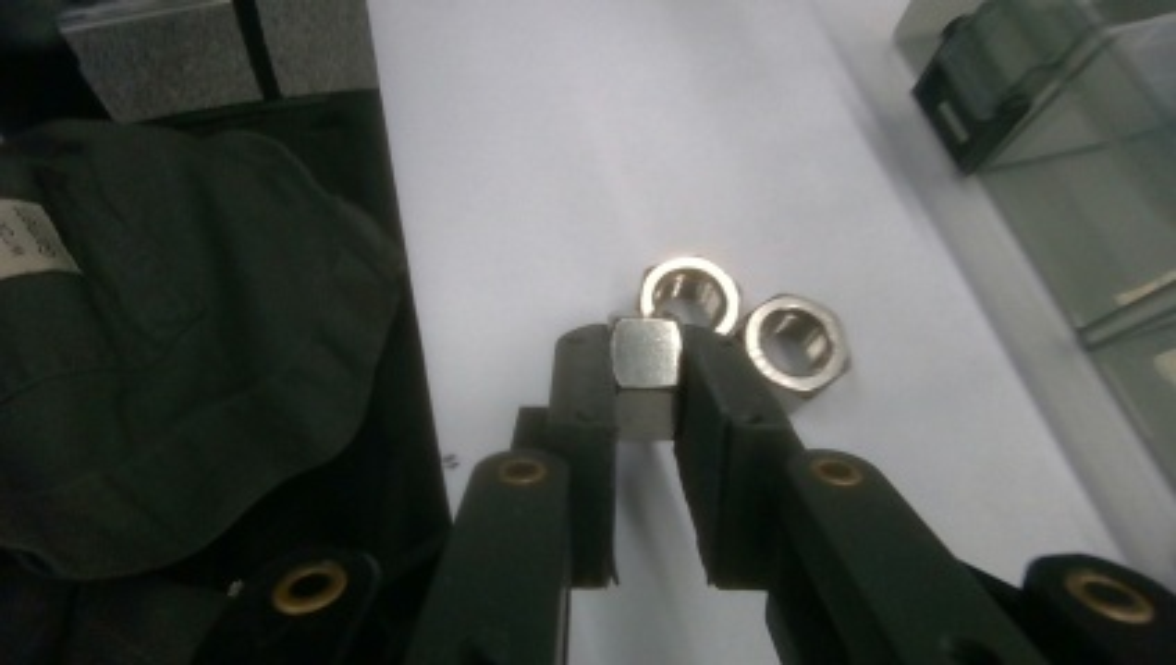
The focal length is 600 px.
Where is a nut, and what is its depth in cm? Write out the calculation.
Position in the image: (647, 339)
Opposite edges: (646, 320), (646, 439)
Size in the image = 439 - 320 = 119 px
True size ≈ 2.0 cm
Depth = focal length · true size / size in the image = 600 · 2.0 / 119 = 10.1 cm
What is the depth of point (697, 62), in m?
0.16
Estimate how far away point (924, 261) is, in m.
0.14
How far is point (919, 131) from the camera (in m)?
0.15
